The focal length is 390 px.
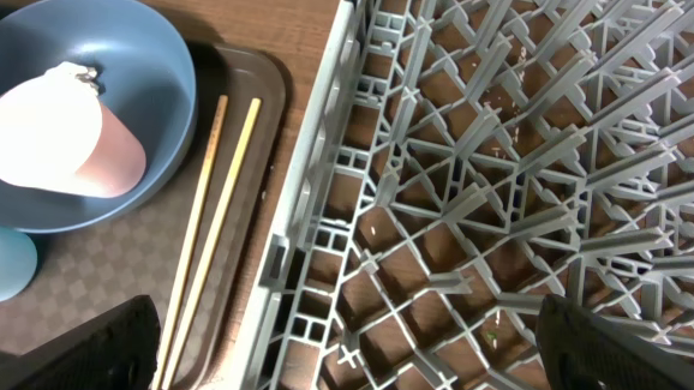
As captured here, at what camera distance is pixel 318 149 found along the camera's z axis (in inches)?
10.36

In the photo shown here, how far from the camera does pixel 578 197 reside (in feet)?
1.00

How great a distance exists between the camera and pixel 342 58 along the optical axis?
10.86 inches

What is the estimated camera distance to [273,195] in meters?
0.32

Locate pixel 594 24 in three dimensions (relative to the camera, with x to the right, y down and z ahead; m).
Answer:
(0.218, -0.150, 0.340)

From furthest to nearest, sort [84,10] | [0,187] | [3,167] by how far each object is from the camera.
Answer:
[84,10], [0,187], [3,167]

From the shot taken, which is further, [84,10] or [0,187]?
[84,10]

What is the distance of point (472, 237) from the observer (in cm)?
30.5

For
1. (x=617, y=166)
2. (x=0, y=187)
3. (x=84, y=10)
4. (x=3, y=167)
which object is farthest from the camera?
(x=84, y=10)

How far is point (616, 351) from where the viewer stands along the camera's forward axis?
7.0 centimetres

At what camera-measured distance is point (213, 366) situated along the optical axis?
29.1cm

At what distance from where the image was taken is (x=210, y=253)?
0.998 feet

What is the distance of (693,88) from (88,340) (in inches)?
17.75

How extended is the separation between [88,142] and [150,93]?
115mm

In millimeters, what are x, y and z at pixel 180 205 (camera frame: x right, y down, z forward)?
(-138, 9, 321)

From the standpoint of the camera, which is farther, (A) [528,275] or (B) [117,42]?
(B) [117,42]

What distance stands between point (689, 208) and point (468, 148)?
0.18m

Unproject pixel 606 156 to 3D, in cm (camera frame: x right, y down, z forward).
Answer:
(21.1, -3.1, 31.7)

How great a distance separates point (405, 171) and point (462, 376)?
0.16m

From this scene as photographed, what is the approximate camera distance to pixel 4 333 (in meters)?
0.30

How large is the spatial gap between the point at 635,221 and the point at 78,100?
15.96 inches

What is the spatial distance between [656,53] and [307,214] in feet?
1.11

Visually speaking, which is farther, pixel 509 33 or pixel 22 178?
pixel 509 33
